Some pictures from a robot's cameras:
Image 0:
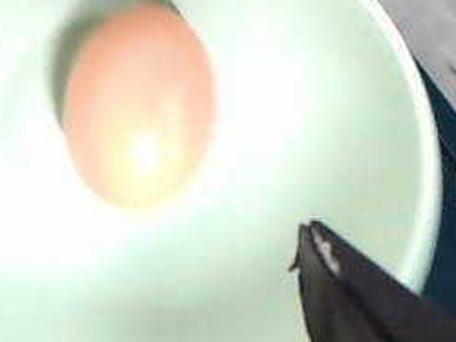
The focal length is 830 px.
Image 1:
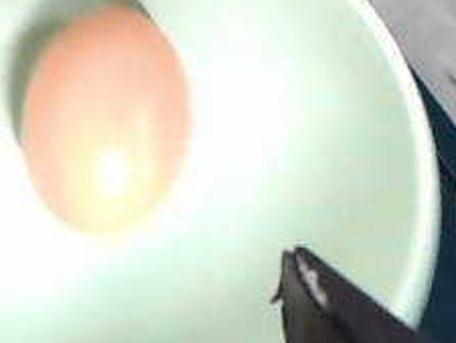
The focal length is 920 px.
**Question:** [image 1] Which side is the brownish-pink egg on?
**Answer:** Left.

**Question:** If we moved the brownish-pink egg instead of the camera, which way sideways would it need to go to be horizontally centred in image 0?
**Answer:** Right.

